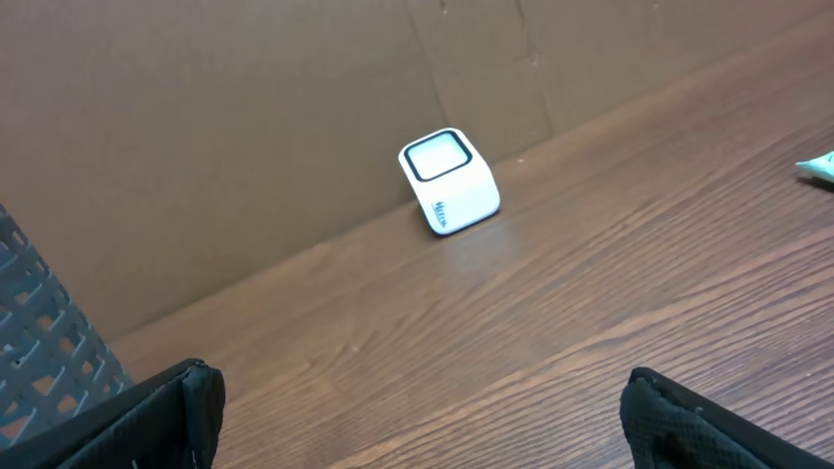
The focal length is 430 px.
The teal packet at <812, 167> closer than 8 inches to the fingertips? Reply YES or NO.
NO

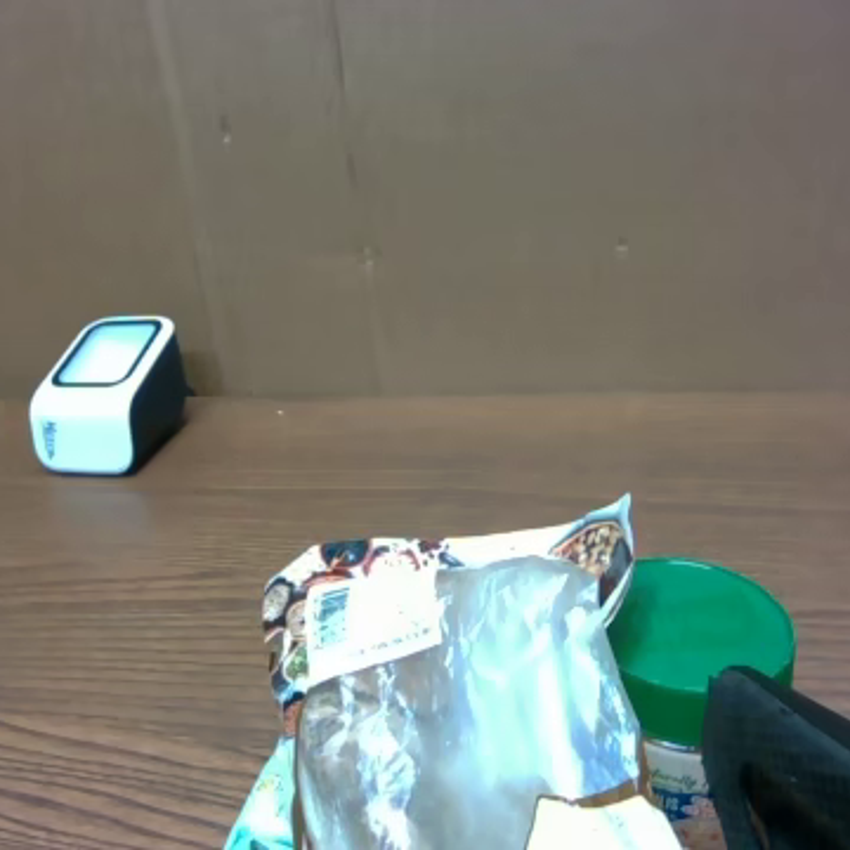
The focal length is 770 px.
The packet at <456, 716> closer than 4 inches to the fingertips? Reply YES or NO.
NO

